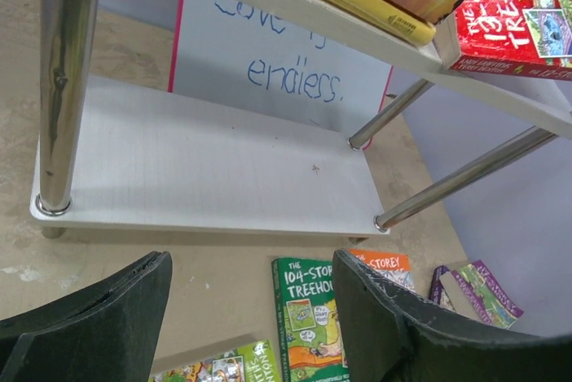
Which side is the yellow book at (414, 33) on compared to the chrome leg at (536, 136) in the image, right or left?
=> left
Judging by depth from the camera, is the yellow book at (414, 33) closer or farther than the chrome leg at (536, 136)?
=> closer
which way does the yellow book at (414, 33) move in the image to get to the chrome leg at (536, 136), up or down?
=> down
